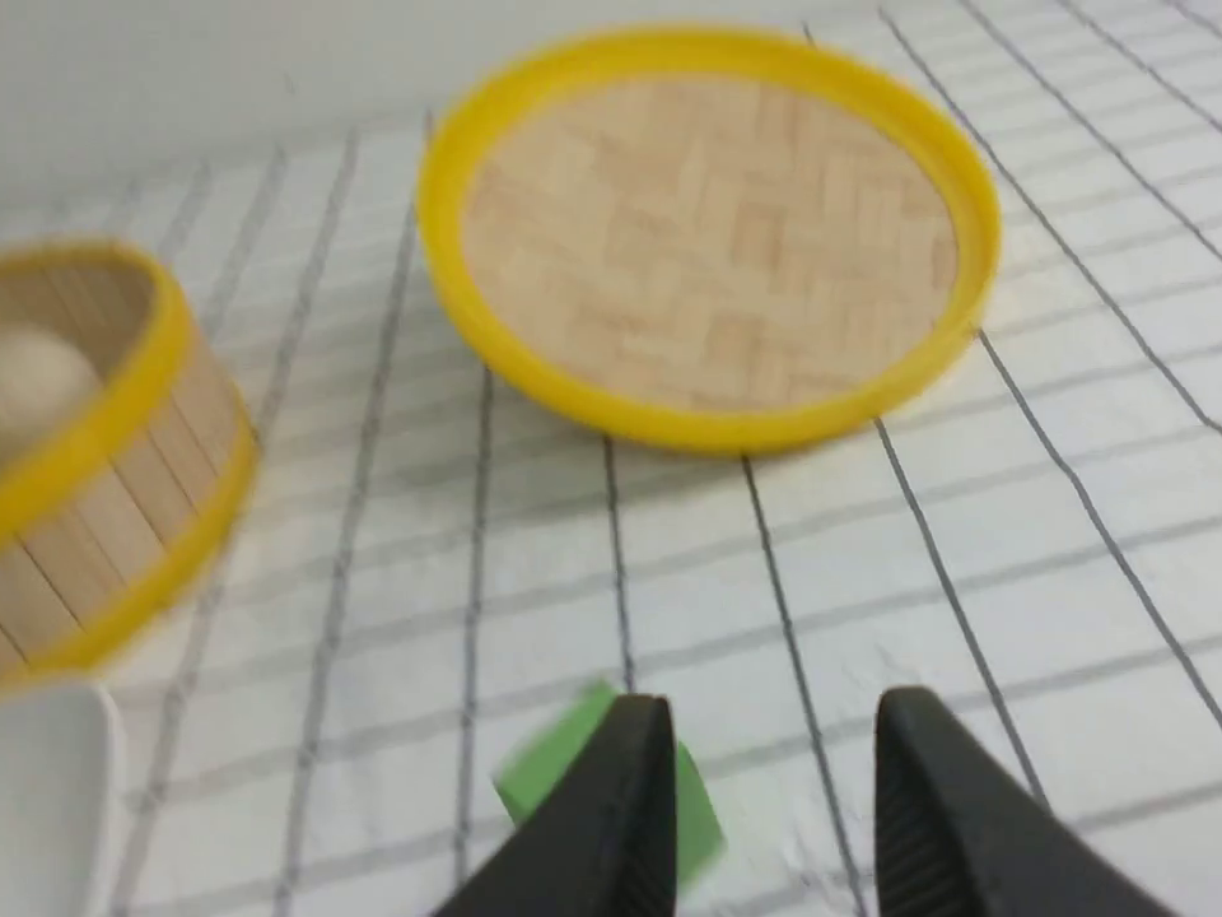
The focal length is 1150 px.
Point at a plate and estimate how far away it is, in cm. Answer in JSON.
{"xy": [707, 208], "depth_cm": 47.8}
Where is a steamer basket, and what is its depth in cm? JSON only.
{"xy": [73, 536], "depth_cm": 37.4}
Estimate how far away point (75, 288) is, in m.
0.509
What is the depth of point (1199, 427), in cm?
36.1
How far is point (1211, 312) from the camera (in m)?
0.408
